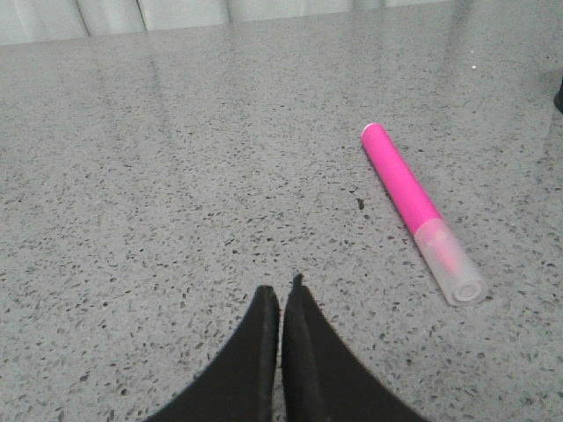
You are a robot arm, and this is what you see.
[request] What is the distance between the camera and the spot at 53,321? Use cm.
[reply] 18
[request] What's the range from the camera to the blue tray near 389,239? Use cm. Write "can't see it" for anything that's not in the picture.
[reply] can't see it
[request] For the pen near 421,212 and the spot at 249,170, which is farther from the camera? Write "can't see it" for anything that's not in the picture.
[reply] spot at 249,170
[request] 95 cm: is the spot at 66,25 farther than that from the camera? (Y/N)
[reply] N
